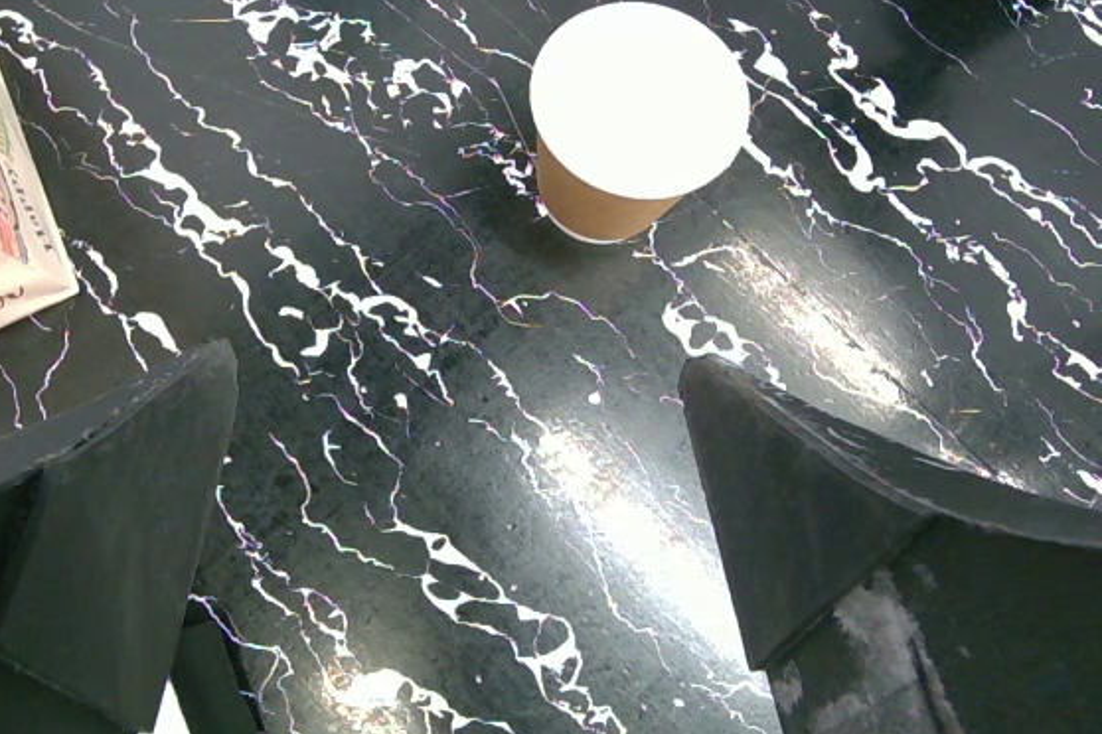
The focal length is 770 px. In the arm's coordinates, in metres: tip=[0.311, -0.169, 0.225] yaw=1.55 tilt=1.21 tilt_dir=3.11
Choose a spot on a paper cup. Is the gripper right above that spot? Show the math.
Paper cup: at (638, 91)
Spot straight below the gripper: (452, 473)
Offset right in the picture ≈ 0.070 m
Offset up in the picture ≈ 0.139 m
Picture right, in the arm's axes = (cos(yaw), sin(yaw)) = (cos(1.55), sin(1.55)) = (0.021, 1.000)
Picture up, in the arm's axes = (-sin(yaw), cos(yaw)) = (-1.000, 0.021)
Move = offset right × picture right + offset up × picture up = 0.070 × (0.021, 1.000) + 0.139 × (-1.000, 0.021) = (-0.138, 0.073) m
New position = tip + move = (0.311, -0.169) + (-0.138, 0.073) = (0.173, -0.096) m
Distance to move = √((-0.138)² + 0.073²) = 0.156 m
Lined up (within 0.02 m)? 0.156 ≥ 0.02, so no
